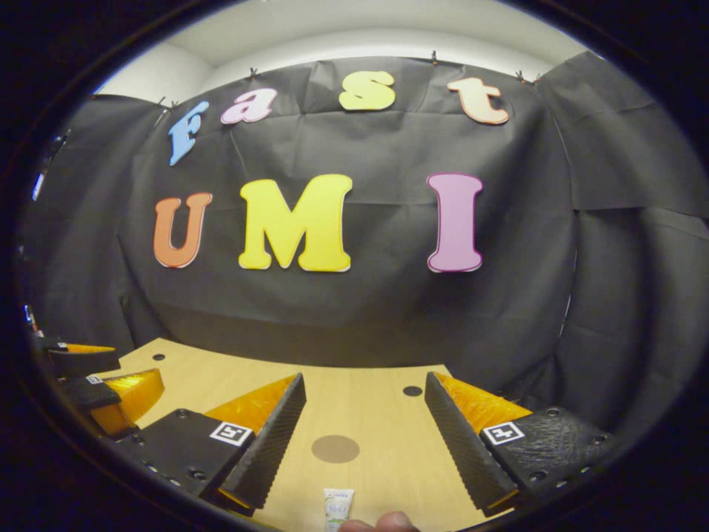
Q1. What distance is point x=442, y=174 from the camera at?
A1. Estimated at 61.6 cm.

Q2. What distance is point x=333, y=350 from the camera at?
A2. Estimated at 66.8 cm.

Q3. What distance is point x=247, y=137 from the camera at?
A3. Estimated at 65.8 cm.

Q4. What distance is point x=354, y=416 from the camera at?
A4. Estimated at 44.0 cm.

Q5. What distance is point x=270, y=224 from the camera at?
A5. Estimated at 66.6 cm.

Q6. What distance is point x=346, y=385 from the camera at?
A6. Estimated at 57.1 cm.

